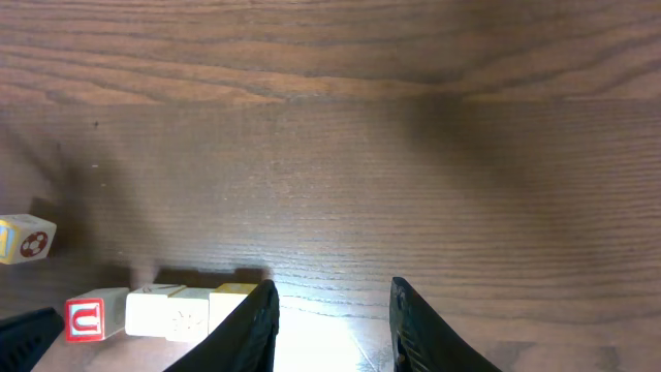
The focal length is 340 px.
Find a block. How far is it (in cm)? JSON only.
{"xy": [26, 230], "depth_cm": 25.2}
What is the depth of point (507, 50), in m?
0.257
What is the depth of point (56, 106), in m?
0.284
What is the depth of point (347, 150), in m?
0.262
